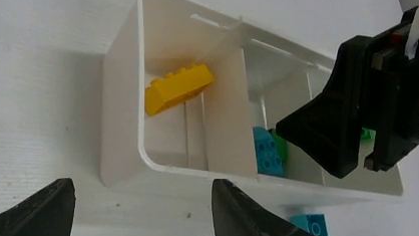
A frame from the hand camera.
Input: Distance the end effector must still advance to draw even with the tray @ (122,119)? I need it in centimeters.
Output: 10.5 centimeters or so.
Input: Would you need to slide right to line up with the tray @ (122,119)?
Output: Nope
